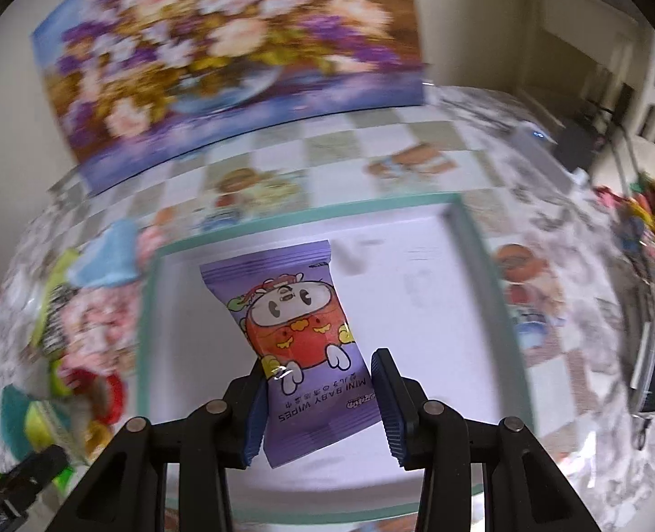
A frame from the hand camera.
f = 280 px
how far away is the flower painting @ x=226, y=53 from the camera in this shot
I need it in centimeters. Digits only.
26.9
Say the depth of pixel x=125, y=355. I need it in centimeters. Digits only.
21.8
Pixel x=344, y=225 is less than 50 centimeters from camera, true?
Yes
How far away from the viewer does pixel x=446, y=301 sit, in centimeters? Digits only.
20.5
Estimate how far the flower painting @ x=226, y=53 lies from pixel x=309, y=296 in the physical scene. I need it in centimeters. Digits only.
35.3
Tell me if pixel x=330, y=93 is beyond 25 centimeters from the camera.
Yes
